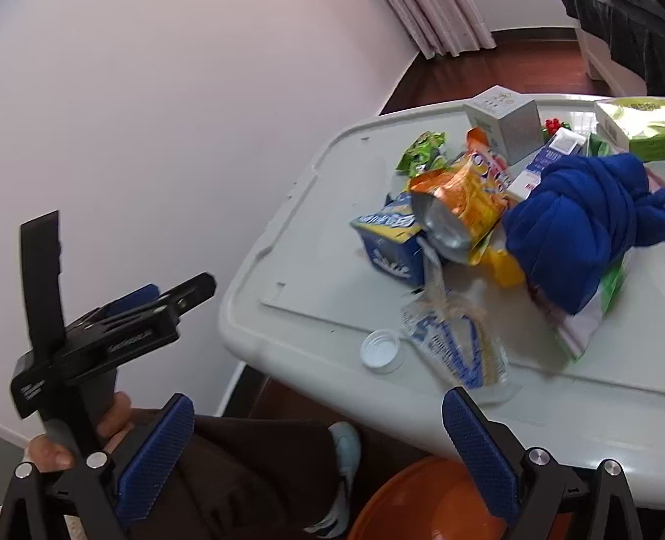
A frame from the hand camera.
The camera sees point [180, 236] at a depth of 24.9 inches.
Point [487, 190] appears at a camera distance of 7.8 inches.
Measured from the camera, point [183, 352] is 25.4 inches away.
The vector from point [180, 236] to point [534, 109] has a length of 27.0 inches.
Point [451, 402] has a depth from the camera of 3.8 inches.
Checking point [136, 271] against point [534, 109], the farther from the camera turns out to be point [136, 271].
